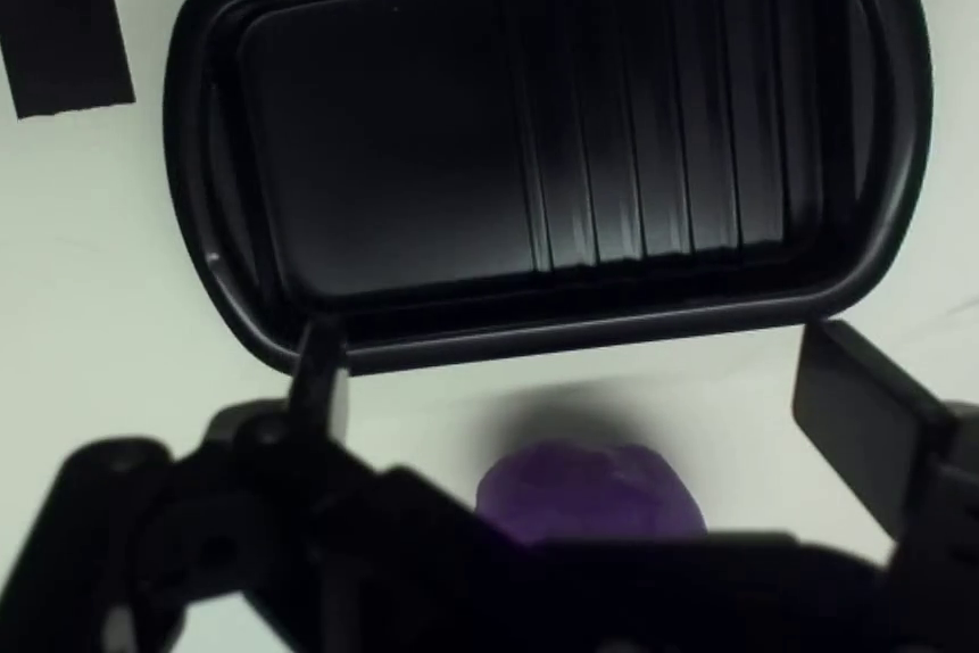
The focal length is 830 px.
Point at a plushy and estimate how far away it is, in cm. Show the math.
Position in the image: (588, 494)
Edges: (477, 493), (685, 486)
Apparent size = √((685 − 477)² + (493 − 486)²) = 208 px
Physical size ≈ 7.8 cm
Depth = focal length × physical size ÷ apparent size = 830 × 7.8 ÷ 208 = 31.1 cm
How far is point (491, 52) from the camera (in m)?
0.306
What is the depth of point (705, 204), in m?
0.311
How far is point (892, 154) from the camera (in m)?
0.279
